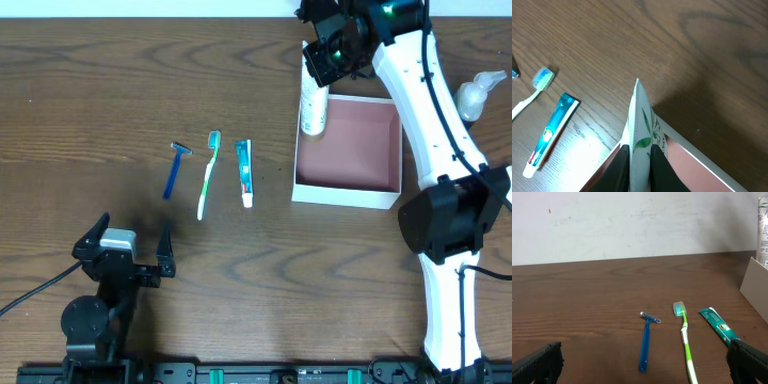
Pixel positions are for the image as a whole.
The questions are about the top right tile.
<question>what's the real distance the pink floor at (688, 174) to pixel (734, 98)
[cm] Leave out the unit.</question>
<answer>12.9</answer>
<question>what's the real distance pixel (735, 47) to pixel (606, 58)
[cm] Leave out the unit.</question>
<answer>19.8</answer>
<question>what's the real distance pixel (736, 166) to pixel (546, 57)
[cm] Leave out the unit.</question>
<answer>34.7</answer>
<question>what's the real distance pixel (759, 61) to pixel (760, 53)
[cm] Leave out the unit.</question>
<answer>1.1</answer>
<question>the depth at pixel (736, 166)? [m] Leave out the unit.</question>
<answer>0.253</answer>
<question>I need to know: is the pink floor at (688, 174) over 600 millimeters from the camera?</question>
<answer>no</answer>
